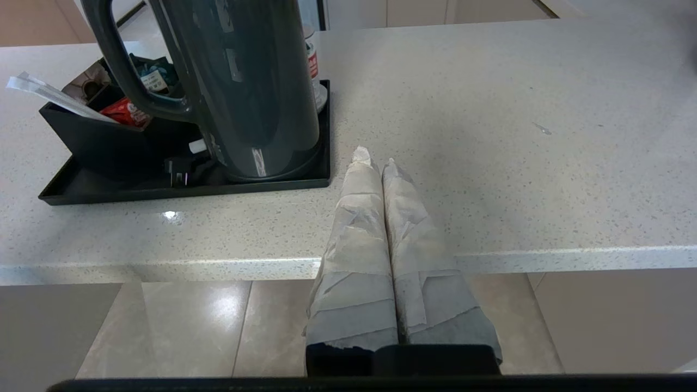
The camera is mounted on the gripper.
From the viewpoint of this photo, the tray located at (179,190) is 39.7cm away.
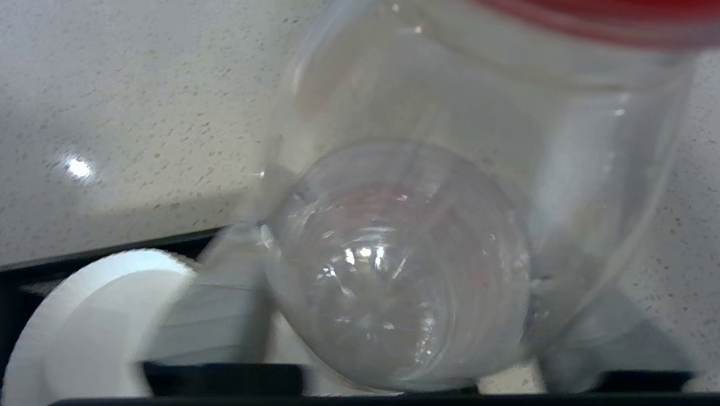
From the viewpoint of this photo, the point at (312,110) is 19.0cm away.
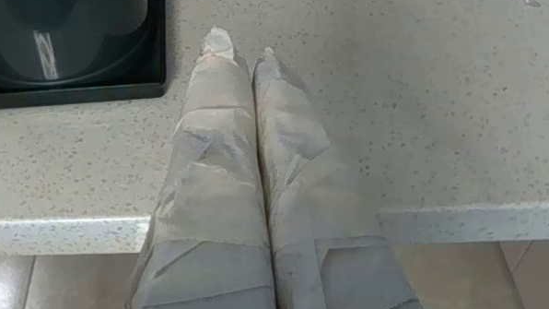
From the viewpoint of this photo, the point at (446,166) is 37.4cm away.
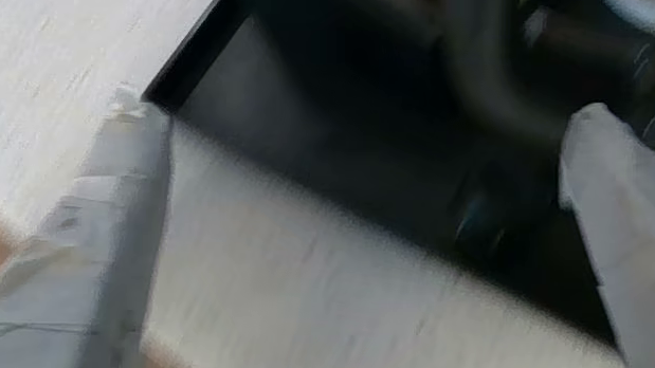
From the viewpoint of this photo, the handle located at (480,5) is 13.1cm away.
